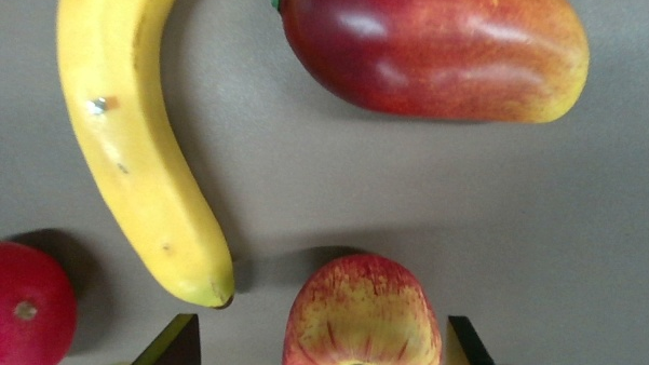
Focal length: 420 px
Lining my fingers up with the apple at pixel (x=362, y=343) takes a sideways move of 15 mm right.
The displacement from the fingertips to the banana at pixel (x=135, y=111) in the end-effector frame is 78 mm left, 90 mm up and 16 mm forward.
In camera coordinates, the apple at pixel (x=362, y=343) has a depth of 158 mm.
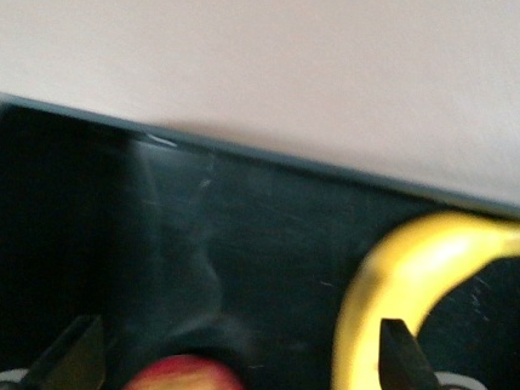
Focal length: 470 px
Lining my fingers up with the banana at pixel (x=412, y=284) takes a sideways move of 82 mm right.
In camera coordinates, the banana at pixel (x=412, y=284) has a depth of 238 mm.
